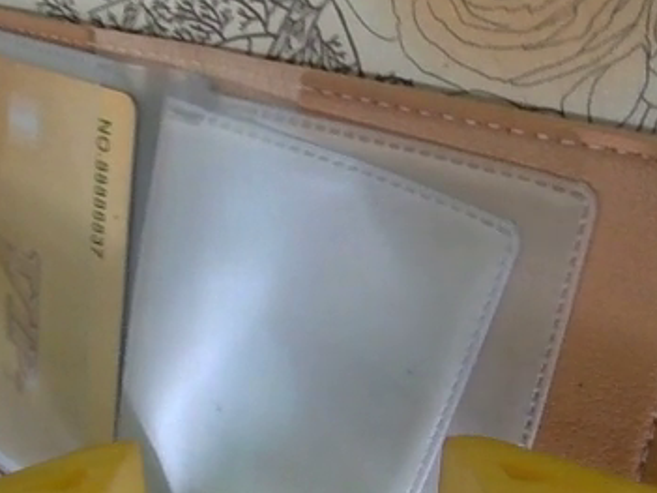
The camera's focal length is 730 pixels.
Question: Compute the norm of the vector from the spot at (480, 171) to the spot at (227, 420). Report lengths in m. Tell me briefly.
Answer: distance from the spot at (480, 171) to the spot at (227, 420) is roughly 0.062 metres

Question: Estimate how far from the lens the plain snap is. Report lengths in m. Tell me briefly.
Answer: The camera can't see the plain snap from here.

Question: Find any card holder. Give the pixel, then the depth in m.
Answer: (654, 291), 0.093 metres

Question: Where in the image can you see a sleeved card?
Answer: (38, 255)

